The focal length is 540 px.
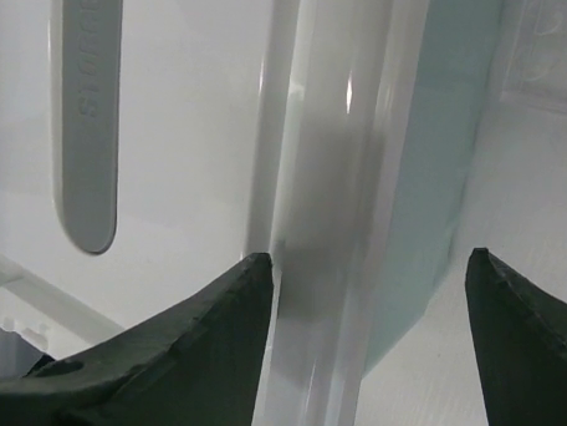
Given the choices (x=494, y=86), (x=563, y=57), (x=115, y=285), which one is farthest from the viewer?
(x=494, y=86)

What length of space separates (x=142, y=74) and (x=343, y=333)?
0.098 meters

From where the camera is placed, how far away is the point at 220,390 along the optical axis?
100 mm

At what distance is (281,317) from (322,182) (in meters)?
0.040

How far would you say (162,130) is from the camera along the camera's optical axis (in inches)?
6.57

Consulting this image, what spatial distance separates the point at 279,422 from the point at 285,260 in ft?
0.156

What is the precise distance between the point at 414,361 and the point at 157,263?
0.181 meters

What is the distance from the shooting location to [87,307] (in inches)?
8.46

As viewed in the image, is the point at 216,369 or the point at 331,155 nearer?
the point at 216,369

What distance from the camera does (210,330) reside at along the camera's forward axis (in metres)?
0.095

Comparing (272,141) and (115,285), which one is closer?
(272,141)

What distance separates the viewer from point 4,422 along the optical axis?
49mm

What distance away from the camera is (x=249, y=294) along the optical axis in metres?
0.121

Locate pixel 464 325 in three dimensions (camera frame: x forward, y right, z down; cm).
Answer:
(28.0, 9.6, 6.1)

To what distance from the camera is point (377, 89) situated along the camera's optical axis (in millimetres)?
122

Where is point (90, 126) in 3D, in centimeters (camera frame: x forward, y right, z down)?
(19.1, -6.5, -3.0)

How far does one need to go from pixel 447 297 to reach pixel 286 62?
0.192m

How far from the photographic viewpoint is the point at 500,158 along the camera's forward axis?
252 mm

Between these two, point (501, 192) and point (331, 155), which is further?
point (501, 192)

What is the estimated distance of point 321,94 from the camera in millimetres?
130

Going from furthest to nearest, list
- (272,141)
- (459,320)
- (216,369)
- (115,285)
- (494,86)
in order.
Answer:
(459,320), (494,86), (115,285), (272,141), (216,369)

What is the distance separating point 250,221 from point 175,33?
5.8 centimetres

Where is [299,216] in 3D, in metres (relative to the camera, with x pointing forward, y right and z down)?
(0.139, 0.004, 0.001)
